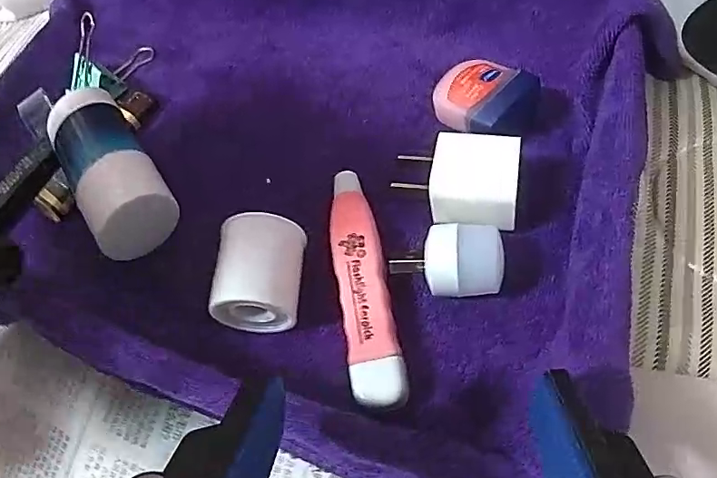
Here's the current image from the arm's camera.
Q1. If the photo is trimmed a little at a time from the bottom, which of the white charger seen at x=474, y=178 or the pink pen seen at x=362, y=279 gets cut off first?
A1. the pink pen

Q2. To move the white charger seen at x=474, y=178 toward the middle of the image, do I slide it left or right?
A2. left

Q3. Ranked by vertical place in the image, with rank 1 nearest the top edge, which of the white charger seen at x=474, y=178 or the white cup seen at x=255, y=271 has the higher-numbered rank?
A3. the white cup

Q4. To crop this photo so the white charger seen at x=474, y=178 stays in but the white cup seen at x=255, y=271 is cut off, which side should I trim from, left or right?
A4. left

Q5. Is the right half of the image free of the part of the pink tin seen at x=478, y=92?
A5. no

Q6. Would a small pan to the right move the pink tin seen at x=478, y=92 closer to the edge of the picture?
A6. no

